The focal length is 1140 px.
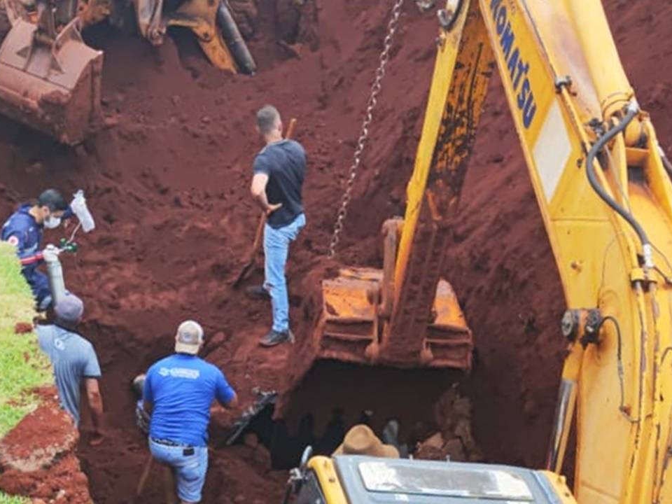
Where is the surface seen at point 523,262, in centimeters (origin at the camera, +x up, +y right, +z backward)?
(-9, 160, -975)

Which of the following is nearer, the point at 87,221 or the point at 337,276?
the point at 337,276

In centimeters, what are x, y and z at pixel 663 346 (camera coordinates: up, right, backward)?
(-36, 125, -436)

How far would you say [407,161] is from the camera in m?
13.0

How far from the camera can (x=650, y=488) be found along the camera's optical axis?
4306 millimetres

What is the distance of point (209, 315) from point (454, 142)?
5.42 metres

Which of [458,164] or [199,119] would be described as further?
[199,119]

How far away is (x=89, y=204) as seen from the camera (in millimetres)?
14270

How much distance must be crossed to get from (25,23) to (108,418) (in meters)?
5.65

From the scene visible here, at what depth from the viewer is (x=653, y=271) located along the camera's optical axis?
451 centimetres

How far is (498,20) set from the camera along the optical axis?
6.28 m

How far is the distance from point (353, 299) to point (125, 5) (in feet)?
27.5

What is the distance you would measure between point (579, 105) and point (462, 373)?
3.79m

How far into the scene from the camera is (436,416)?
361 inches

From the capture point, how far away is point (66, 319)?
854cm

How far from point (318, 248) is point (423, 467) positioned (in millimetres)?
8409

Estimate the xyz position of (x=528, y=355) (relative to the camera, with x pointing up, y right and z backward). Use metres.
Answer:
(-0.83, 1.54, -9.08)

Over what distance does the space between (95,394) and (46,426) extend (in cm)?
187

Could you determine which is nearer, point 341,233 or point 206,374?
point 206,374

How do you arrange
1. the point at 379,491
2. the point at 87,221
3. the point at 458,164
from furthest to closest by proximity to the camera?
the point at 87,221, the point at 458,164, the point at 379,491

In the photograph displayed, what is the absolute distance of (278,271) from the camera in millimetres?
10619

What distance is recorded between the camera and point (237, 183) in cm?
1467

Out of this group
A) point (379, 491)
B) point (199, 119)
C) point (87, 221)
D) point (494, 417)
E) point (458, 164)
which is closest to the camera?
point (379, 491)
